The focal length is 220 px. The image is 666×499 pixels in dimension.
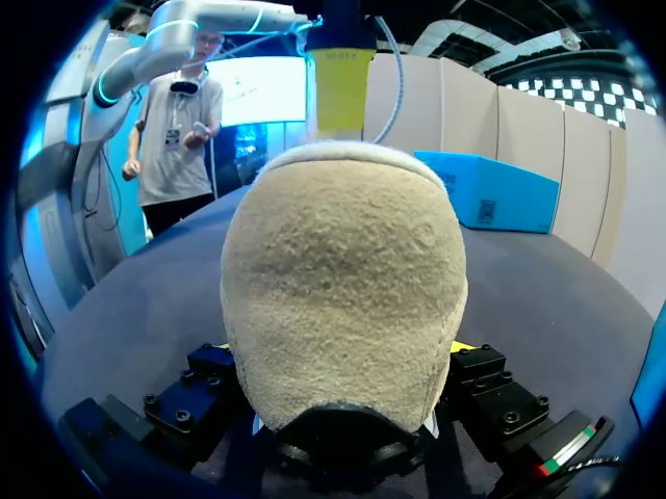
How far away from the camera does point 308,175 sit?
2.10 inches

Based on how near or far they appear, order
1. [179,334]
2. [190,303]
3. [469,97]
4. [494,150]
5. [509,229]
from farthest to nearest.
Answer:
1. [494,150]
2. [469,97]
3. [509,229]
4. [190,303]
5. [179,334]

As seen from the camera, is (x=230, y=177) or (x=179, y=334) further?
(x=230, y=177)

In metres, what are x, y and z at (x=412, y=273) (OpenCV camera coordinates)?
(0.017, 0.005, 0.054)

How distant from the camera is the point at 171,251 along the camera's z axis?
10.72 inches

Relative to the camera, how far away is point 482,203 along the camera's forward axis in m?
0.353

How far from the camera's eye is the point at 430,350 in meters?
0.056

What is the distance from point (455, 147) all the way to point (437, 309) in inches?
80.37

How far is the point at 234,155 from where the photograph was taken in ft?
5.686

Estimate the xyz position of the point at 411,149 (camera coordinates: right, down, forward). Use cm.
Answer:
(54.4, -91.0, 165.7)

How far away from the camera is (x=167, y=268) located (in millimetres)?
225

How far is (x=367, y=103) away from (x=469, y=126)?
958 millimetres

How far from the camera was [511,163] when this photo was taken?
165.9 centimetres

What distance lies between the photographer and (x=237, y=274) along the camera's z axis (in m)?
0.059

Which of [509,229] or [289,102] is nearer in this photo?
[509,229]

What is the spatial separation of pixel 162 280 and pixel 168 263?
0.166 feet

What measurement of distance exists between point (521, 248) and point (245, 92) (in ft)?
6.649

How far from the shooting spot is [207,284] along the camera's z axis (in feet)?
0.660

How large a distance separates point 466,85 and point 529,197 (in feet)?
6.123

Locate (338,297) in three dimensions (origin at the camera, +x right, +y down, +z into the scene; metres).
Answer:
(-0.002, 0.010, 0.053)

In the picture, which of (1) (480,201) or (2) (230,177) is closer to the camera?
(1) (480,201)

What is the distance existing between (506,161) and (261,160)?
254.5 centimetres

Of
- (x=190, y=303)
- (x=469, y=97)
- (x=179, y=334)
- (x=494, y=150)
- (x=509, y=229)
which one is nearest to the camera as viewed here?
(x=179, y=334)
